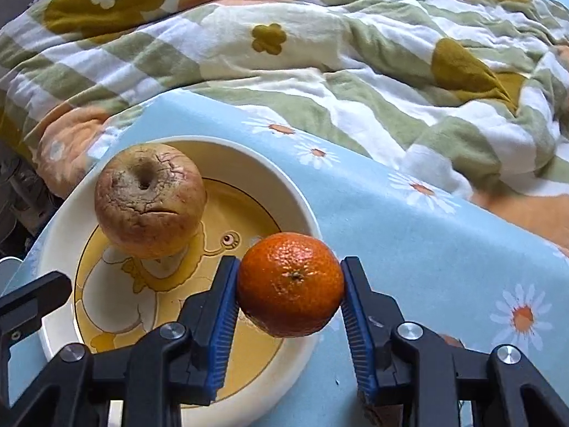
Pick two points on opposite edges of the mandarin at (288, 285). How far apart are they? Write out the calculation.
Real span ~ 3.3 cm
Edge pixels: (237, 285), (344, 285)
Apparent span = 344 - 237 = 107 px
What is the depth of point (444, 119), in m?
0.403
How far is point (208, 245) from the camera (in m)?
0.216
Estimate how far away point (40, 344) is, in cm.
18.8
